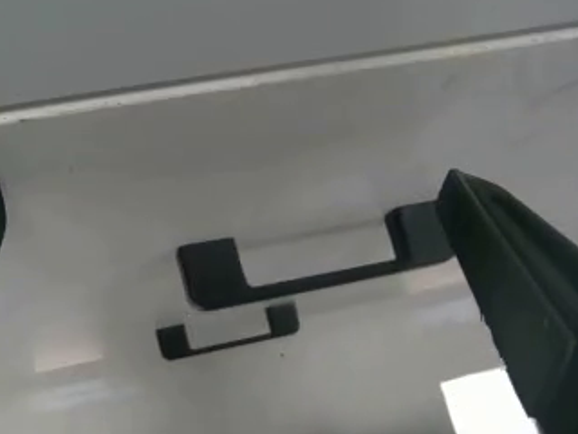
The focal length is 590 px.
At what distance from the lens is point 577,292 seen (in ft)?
0.34

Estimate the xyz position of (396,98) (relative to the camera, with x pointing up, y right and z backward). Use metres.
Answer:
(0.031, 0.027, -0.160)

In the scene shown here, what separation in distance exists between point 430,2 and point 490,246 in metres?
0.05

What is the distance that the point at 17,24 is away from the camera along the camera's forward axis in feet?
0.32

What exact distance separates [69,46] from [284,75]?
50mm

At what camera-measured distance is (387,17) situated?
128 mm

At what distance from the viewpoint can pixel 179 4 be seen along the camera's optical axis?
0.11 meters

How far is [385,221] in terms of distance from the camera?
248 mm

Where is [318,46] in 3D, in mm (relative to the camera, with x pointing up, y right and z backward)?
(37, 6, -130)

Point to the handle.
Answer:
(322, 281)

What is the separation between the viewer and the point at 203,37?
0.12 metres

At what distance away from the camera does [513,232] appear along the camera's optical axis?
0.382 feet

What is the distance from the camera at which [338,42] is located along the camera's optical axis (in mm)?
131
